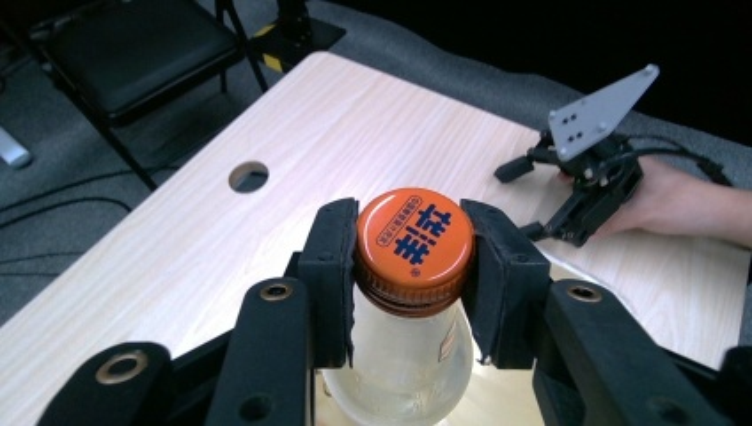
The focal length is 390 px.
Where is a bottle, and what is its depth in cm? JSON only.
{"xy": [392, 361], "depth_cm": 10.7}
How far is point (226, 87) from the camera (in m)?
1.568
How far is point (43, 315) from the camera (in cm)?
38.9
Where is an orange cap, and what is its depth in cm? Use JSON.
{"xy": [414, 252], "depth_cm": 8.6}
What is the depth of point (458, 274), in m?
0.084
